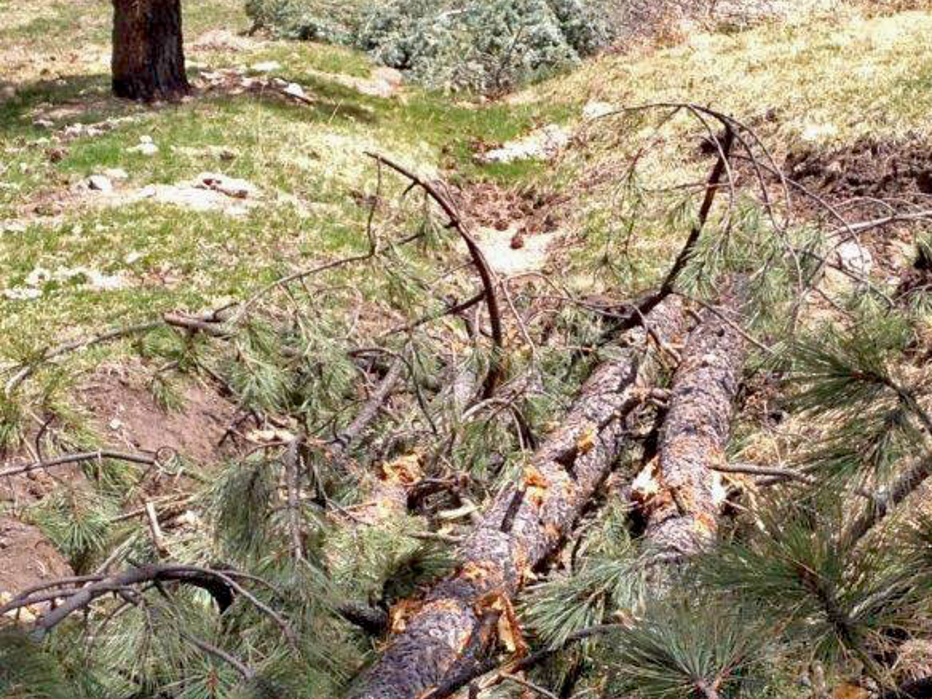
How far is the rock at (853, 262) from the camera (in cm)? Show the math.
Edges: (833, 262), (873, 262)
Actual size ~ 21.3 cm
Size in the image = 873 - 833 = 40 px
Focal length ~ 1290 px
Depth = focal length * actual size / size in the image = 1290 * 21.3 / 40 = 686.9 cm
